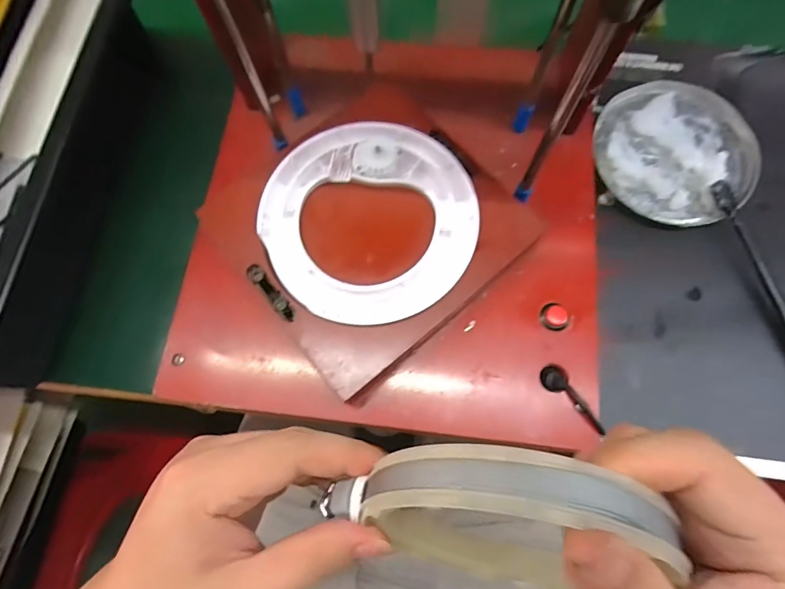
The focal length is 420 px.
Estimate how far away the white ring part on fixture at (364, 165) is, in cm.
26.4
